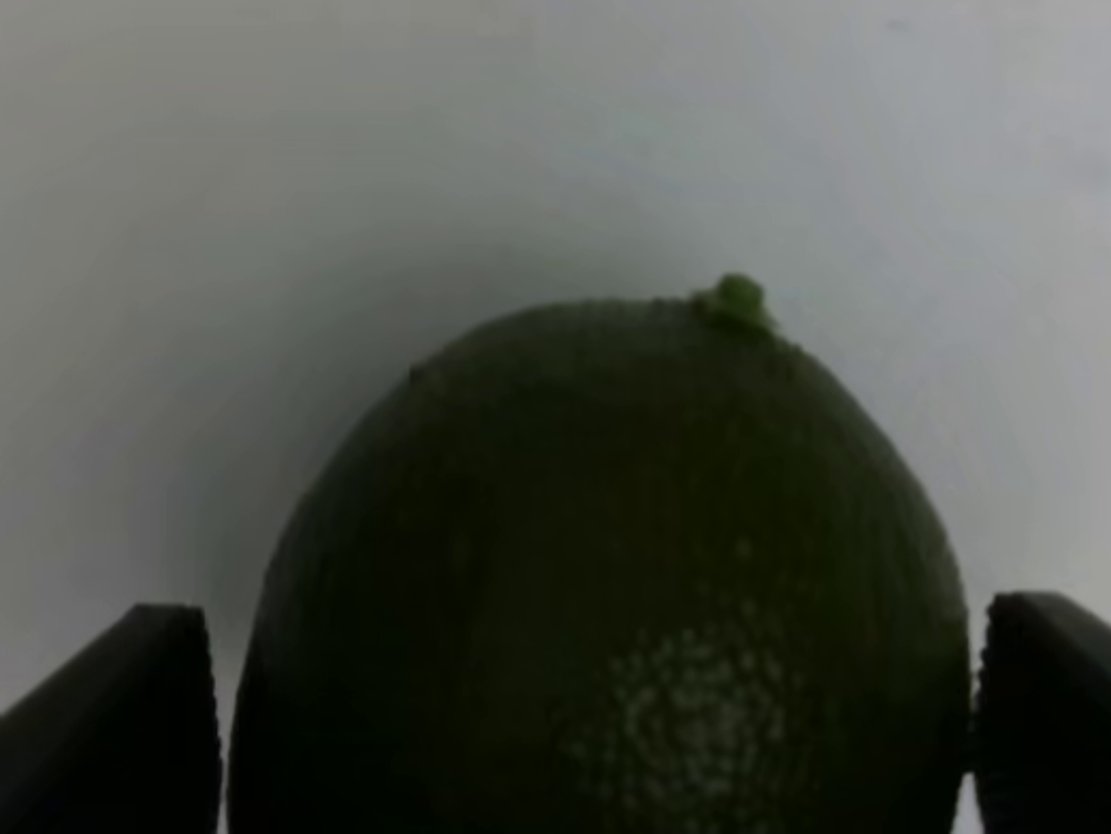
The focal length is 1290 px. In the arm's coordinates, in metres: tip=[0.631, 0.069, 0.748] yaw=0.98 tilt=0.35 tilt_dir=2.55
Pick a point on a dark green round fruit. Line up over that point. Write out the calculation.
Dark green round fruit: at (600, 576)
Going straight down, the gripper lands at: (593, 645)
Gap right in the image ≈ -0.001 m
Gap up in the image ≈ 0.015 m
Image right, in the arm's axes = (cos(yaw), sin(yaw)) = (cos(0.98), sin(0.98)) = (0.557, 0.830)
Image up, in the arm's axes = (-sin(yaw), cos(yaw)) = (-0.830, 0.557)
Move = gap right × image right + gap up × image up = -0.001 × (0.557, 0.830) + 0.015 × (-0.830, 0.557) = (-0.013, 0.008) m
Goal = tip + move = (0.631, 0.069) + (-0.013, 0.008) = (0.618, 0.077) m
Distance to move = √((-0.013)² + 0.008²) = 0.015 m
Lined up already (within 0.02 m)? 0.015 < 0.02, so yes
